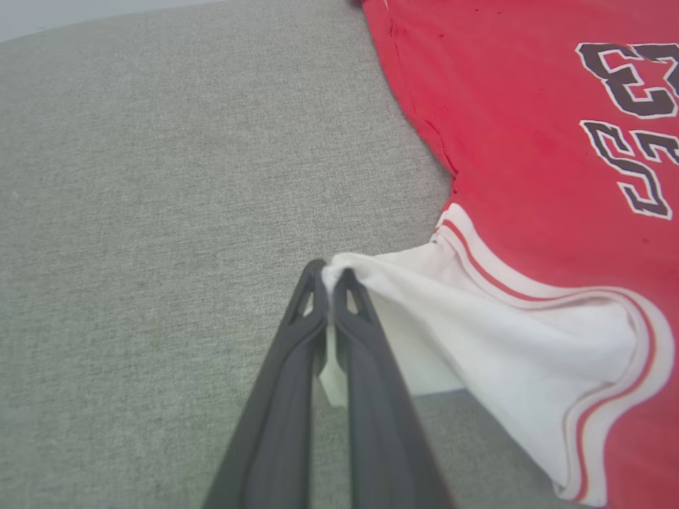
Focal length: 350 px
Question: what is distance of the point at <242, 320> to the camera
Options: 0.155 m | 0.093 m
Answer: 0.155 m

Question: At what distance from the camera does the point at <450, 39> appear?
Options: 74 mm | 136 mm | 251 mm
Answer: 251 mm

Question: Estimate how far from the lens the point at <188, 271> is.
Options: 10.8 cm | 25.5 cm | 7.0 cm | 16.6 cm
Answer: 16.6 cm

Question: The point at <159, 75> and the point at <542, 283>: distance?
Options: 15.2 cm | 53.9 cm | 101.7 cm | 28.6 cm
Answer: 28.6 cm

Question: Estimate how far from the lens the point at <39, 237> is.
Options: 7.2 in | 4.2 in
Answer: 7.2 in

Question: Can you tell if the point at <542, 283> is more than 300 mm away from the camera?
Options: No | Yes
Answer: No

